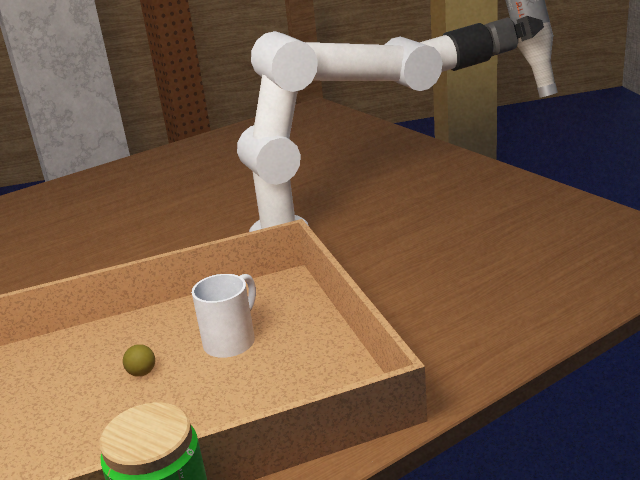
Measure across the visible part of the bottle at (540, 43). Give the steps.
Actual size ~ 5.2 cm
Edge pixels: (520, 49), (552, 41)
Size in pixels = sqrt((552 - 520)**2 + (49 - 41)**2) = 33 px
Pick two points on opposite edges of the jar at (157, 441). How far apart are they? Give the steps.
Actual size ~ 8.2 cm
Edge pixels: (100, 441), (197, 441)
Size in pixels = 197 - 100 = 97 px
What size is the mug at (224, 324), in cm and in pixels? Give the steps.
Actual size ~ 10.7 cm
Edge pixels: (224, 274), (224, 357)
Size in pixels = 357 - 274 = 83 px
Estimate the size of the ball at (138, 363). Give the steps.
Actual size ~ 3.9 cm
Edge pixels: (138, 344), (138, 376)
Size in pixels = 376 - 344 = 32 px
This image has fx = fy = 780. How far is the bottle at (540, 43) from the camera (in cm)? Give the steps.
Depth = focal length * actual size / size in pixels = 780 * 5.2 / 33 = 122.9 cm
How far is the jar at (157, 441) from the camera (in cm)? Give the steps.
Depth = focal length * actual size / size in pixels = 780 * 8.2 / 97 = 65.9 cm
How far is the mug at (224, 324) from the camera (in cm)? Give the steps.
Depth = focal length * actual size / size in pixels = 780 * 10.7 / 83 = 100.6 cm
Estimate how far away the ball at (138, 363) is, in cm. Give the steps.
Depth = focal length * actual size / size in pixels = 780 * 3.9 / 32 = 95.1 cm
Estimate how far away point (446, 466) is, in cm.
184.9
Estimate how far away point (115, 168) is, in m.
1.626
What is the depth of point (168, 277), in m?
1.114
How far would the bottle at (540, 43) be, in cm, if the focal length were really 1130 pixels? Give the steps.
Depth = focal length * actual size / size in pixels = 1130 * 5.2 / 33 = 178.1 cm
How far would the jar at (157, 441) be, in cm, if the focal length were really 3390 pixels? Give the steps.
Depth = focal length * actual size / size in pixels = 3390 * 8.2 / 97 = 286.6 cm
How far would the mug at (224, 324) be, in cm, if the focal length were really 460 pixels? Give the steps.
Depth = focal length * actual size / size in pixels = 460 * 10.7 / 83 = 59.3 cm
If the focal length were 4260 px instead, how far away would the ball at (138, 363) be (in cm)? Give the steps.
Depth = focal length * actual size / size in pixels = 4260 * 3.9 / 32 = 519.2 cm
